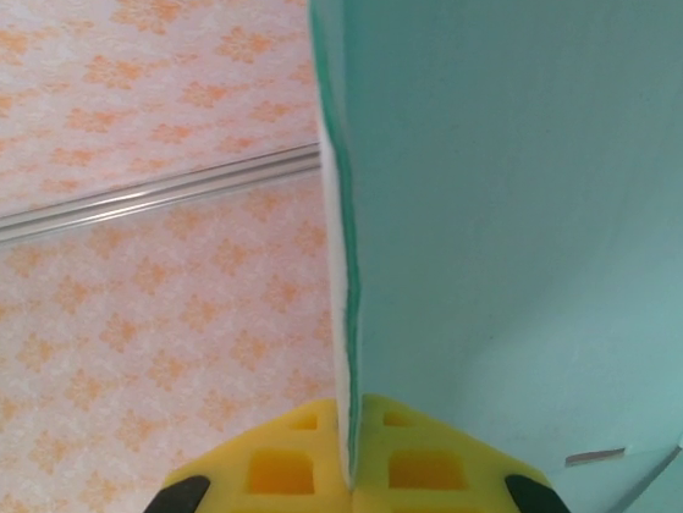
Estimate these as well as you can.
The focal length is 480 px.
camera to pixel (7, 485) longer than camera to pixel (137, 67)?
yes
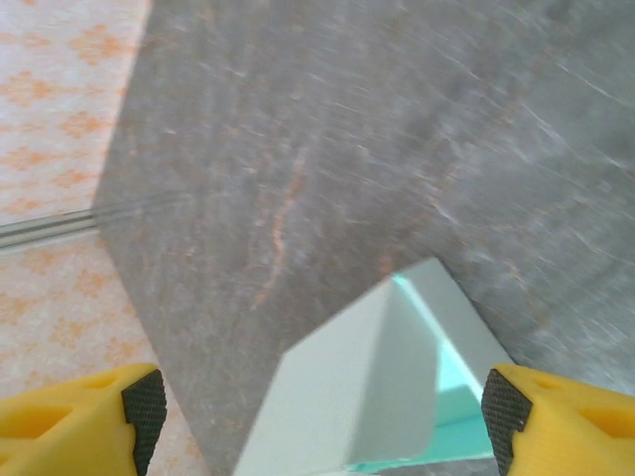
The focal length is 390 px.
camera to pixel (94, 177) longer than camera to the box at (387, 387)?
yes
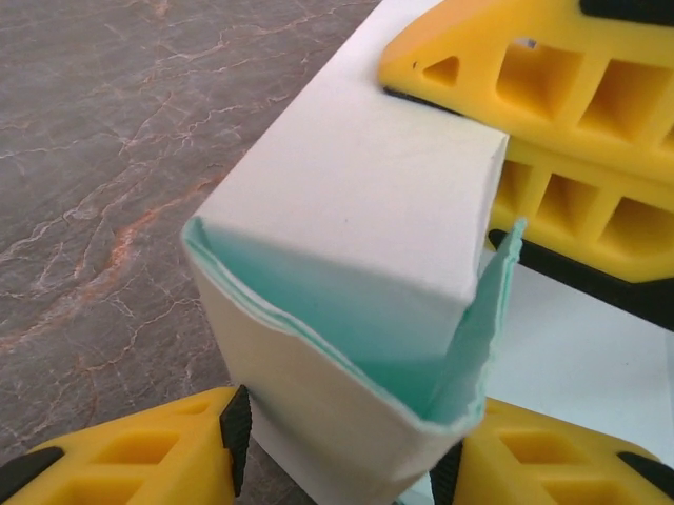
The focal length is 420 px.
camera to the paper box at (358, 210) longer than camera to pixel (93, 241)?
no
